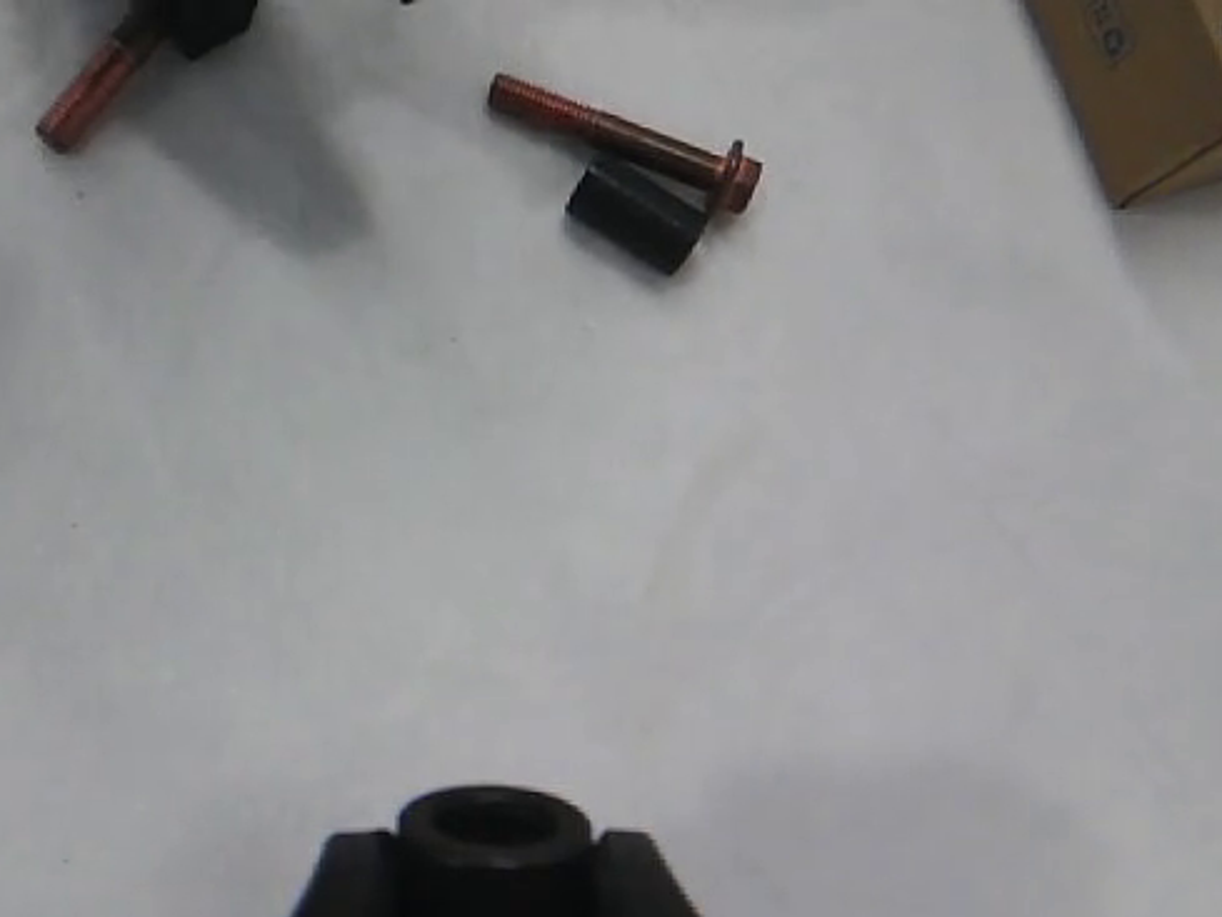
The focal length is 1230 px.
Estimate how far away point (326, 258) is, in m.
0.306
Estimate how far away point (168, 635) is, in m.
0.288
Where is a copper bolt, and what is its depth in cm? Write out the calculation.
Location: (728, 176)
Endpoints: (494, 109), (755, 186)
Apparent span = sqrt((755 - 494)^2 + (186 - 109)^2) = 272 px
True span ≈ 6.9 cm
Depth = focal length * true span / apparent span = 1230 * 6.9 / 272 = 31.2 cm
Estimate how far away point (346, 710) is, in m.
0.292
